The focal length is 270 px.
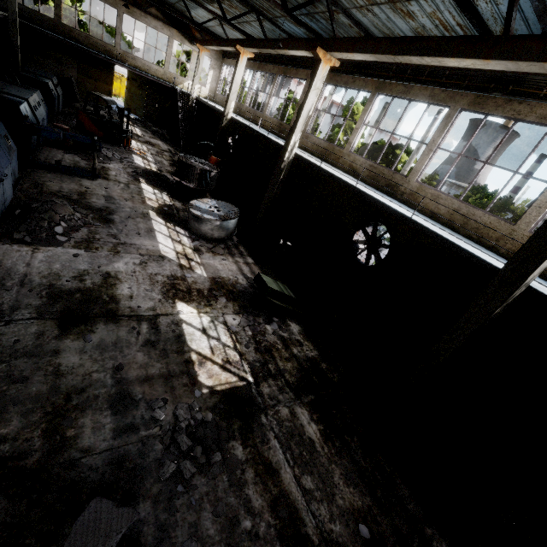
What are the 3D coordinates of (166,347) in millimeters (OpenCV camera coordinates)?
(-2359, 1626, 6016)

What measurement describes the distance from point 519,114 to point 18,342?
13641 millimetres

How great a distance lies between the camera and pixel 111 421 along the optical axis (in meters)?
4.43

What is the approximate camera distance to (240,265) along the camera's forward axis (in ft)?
33.9

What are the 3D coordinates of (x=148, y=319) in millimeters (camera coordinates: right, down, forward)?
(-2970, 1085, 6488)

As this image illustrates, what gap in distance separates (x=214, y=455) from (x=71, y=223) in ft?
25.5

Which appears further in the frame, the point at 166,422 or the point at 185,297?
the point at 185,297

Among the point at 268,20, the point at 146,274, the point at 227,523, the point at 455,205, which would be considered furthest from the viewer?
the point at 268,20

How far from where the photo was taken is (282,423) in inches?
218

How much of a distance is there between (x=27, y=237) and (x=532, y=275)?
39.0 feet

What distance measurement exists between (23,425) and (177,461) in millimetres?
2272

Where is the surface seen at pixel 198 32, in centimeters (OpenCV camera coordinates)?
(-702, -2268, 2569)

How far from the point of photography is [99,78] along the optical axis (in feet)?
81.4

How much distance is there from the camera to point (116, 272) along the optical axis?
744 cm

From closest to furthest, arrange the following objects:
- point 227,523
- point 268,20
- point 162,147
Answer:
point 227,523
point 268,20
point 162,147

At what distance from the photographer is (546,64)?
5.44m

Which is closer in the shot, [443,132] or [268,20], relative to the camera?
[443,132]

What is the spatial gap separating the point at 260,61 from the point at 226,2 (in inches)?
193

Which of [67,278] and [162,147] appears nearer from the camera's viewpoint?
[67,278]

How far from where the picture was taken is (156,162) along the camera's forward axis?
681 inches

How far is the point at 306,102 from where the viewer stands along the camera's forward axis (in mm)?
11508

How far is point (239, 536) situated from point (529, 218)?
33.4 feet

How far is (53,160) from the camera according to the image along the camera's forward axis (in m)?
11.9
